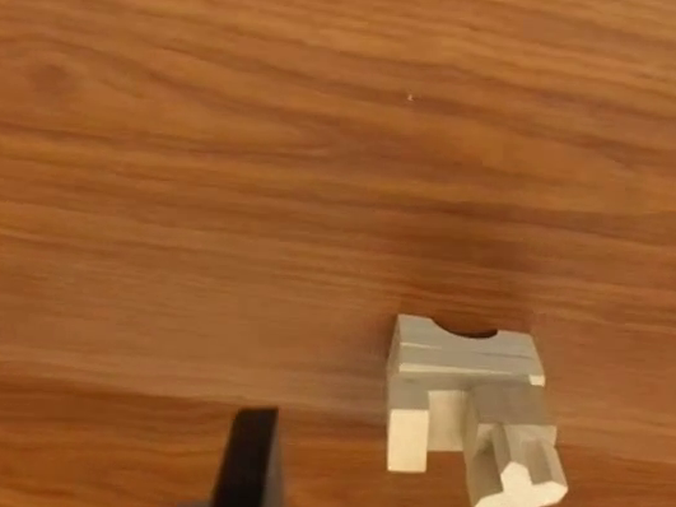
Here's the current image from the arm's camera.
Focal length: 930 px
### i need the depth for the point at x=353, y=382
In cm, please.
42.4

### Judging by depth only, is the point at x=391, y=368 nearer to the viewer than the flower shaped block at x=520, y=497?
Nope.

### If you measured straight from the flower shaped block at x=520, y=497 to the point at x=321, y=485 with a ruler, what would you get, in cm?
15.3

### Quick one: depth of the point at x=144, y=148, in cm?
38.8

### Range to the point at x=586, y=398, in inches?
16.7

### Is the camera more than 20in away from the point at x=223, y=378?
Nope.

